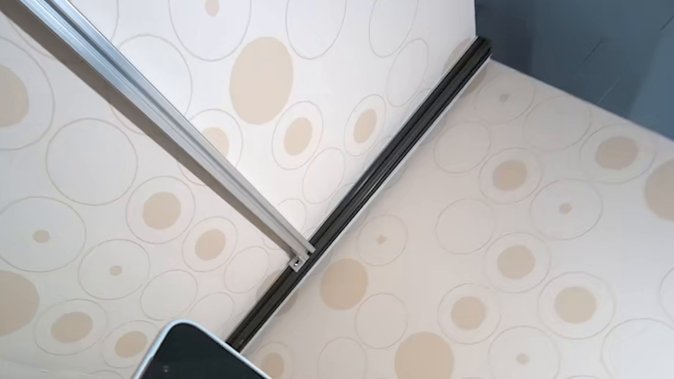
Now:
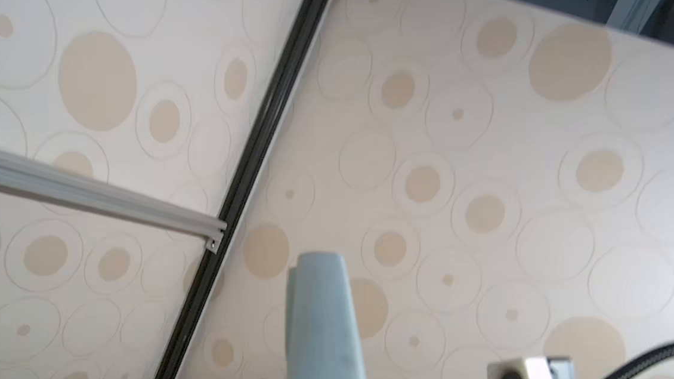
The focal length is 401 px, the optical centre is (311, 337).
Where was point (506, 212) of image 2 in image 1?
[597, 309]
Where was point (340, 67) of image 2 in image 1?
[459, 144]
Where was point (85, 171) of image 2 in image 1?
[222, 150]
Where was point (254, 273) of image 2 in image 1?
[327, 300]
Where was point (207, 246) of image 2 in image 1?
[291, 264]
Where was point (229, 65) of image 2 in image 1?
[364, 111]
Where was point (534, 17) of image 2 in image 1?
[658, 143]
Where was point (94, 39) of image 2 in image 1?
[272, 45]
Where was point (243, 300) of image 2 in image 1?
[308, 323]
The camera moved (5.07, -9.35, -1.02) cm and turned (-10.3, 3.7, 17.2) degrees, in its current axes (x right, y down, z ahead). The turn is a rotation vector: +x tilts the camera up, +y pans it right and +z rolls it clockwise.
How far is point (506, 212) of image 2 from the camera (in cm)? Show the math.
Match in image 1: (597, 309)
Lens distortion: small, but non-square pixels can throw off triangulation
Estimated depth ≈ 64.5 cm
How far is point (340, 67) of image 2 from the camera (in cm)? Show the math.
Match in image 1: (459, 144)
Lens distortion: small, but non-square pixels can throw off triangulation
Estimated depth ≈ 74.0 cm
